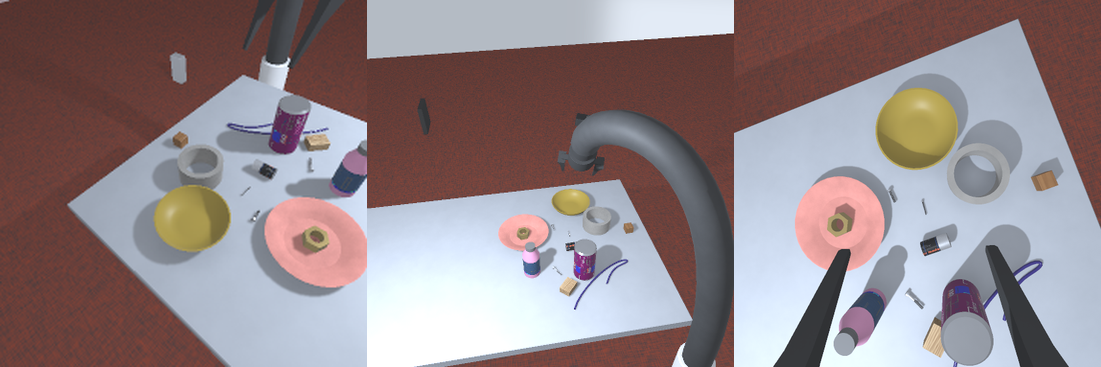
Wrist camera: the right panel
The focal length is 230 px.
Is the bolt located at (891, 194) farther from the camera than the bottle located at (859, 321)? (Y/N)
Y
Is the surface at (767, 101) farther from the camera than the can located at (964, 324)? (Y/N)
Y
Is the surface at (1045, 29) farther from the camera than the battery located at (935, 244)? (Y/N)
Y
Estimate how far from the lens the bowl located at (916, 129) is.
42.6 centimeters
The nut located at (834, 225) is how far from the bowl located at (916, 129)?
23.9 centimeters
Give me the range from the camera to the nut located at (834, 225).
42.8 centimeters
